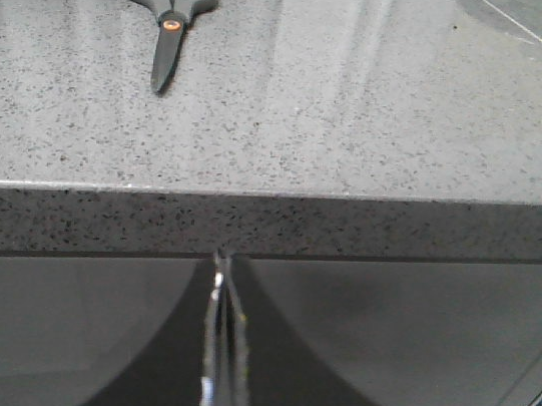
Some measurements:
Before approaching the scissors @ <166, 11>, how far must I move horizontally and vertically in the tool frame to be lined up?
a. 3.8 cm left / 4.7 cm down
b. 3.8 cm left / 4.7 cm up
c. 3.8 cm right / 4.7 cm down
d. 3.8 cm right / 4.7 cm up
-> b.
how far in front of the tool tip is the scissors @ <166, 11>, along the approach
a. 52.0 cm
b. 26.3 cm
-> b.
